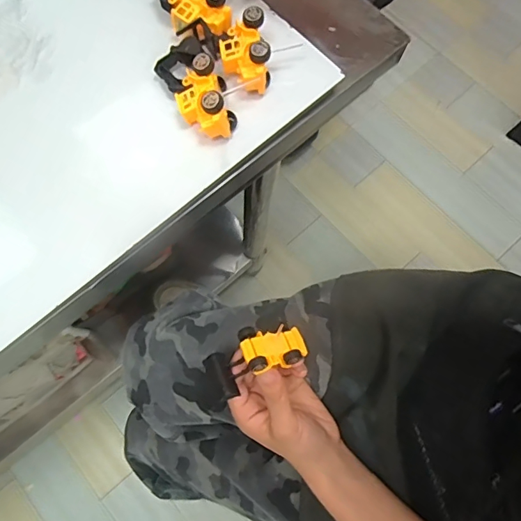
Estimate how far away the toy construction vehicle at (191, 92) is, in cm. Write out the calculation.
Edges: (172, 46), (228, 138)
Actual size ≈ 7.9 cm
Size in pixels = sqrt((228 - 172)^2 + (138 - 46)^2) = 108 px
Focal length ≈ 440 px
Distance from the camera = focal length * actual size / size in pixels = 440 * 7.9 / 108 = 32.2 cm
